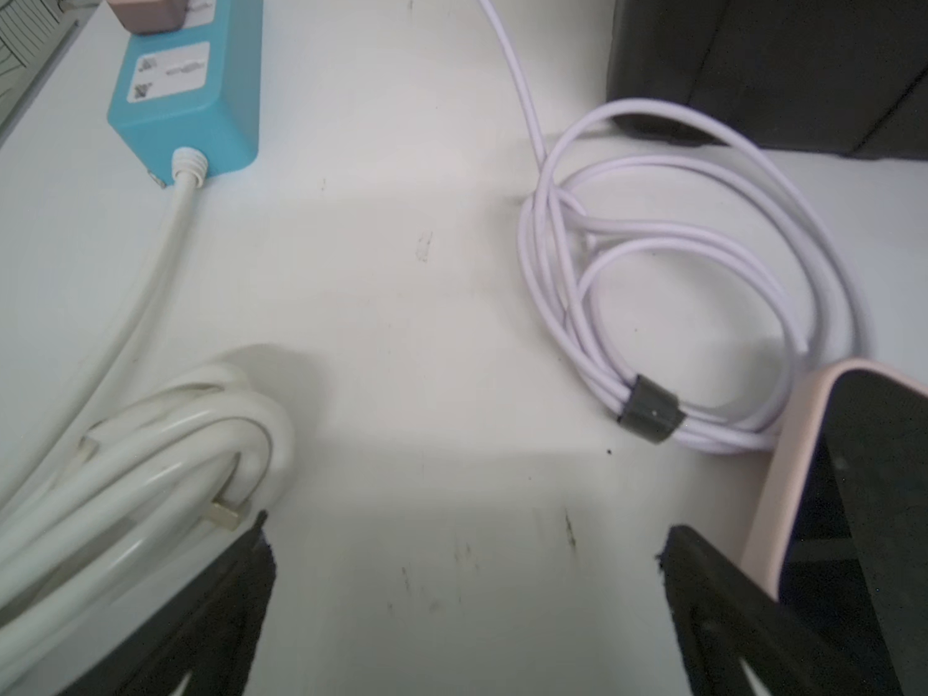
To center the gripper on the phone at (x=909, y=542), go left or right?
right

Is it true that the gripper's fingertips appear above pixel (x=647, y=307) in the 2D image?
no

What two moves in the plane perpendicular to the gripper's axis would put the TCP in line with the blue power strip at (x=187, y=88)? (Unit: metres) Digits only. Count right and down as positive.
-0.120, -0.088

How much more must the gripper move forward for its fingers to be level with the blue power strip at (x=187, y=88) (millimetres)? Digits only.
137

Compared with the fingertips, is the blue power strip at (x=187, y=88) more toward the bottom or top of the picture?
top

